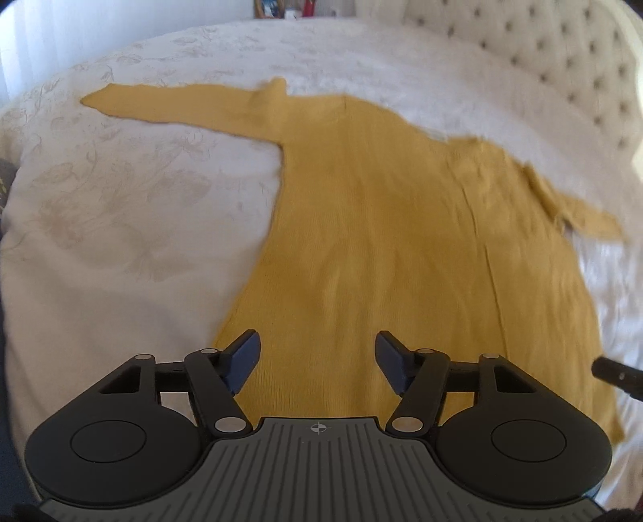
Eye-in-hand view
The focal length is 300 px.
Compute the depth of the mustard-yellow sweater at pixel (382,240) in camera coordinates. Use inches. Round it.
9

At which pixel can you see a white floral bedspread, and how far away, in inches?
(120,240), 8 in

